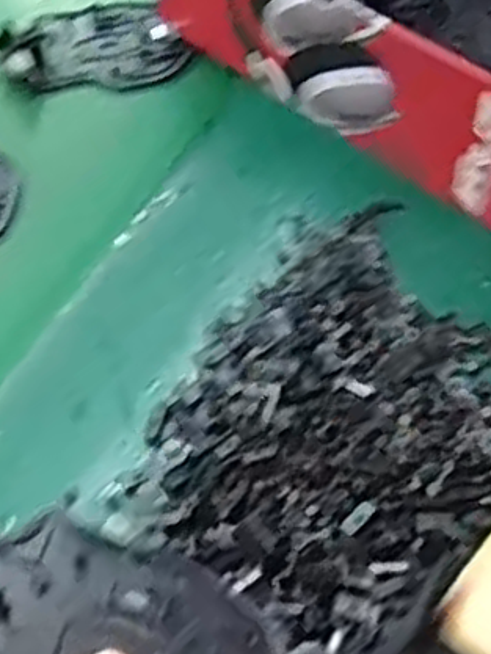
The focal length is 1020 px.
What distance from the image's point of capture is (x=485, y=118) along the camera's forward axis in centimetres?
44.7

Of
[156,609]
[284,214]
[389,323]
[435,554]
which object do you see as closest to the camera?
[156,609]

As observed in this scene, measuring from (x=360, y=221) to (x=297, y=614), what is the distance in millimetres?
195

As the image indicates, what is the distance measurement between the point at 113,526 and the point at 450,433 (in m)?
0.139

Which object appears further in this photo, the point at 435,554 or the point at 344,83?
the point at 344,83

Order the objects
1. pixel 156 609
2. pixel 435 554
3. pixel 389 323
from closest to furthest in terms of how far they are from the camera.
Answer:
pixel 156 609, pixel 435 554, pixel 389 323

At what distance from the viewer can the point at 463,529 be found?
0.403 meters

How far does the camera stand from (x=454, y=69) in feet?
1.428

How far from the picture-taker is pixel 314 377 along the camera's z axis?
44.3cm

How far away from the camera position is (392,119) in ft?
1.619

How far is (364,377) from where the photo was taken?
0.446m

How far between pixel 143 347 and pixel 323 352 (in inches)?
3.16

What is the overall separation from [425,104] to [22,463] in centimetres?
23.9

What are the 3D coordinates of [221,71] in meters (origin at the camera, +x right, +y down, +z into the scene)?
(-0.013, -0.144, 0.564)

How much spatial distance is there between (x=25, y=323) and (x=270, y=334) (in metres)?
0.111

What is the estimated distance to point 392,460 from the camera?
0.417m

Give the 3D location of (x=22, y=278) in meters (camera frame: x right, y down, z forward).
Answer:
(-0.104, -0.024, 0.484)

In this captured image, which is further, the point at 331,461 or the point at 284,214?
the point at 284,214

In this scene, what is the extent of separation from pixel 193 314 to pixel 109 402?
0.198ft

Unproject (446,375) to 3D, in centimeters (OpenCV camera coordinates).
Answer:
(8.7, 2.0, 44.5)

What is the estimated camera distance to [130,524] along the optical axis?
41.0 centimetres

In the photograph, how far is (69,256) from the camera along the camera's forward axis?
486 millimetres
